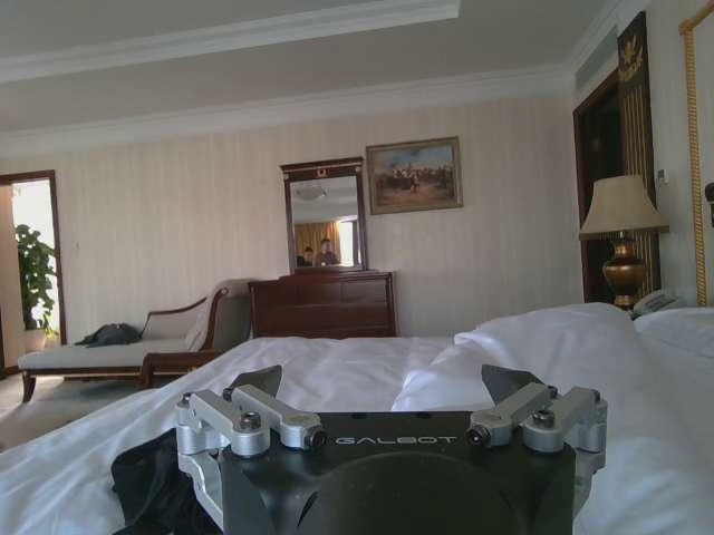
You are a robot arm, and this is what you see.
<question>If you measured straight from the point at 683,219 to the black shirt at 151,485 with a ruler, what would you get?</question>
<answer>About 2.54 metres.</answer>
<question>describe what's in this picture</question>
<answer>A bedroom seen over a bed with rumpled white bedding, with a chaise longue, a wooden chest, a mirror and a framed painting along the far wall, a lamp on the right, and a robot gripper in the foreground.</answer>
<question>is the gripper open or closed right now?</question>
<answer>open</answer>
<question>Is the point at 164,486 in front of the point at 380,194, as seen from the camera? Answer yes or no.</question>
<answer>Yes.</answer>
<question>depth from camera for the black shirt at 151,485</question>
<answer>About 0.61 metres.</answer>
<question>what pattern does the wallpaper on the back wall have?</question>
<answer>faint vertical stripes</answer>
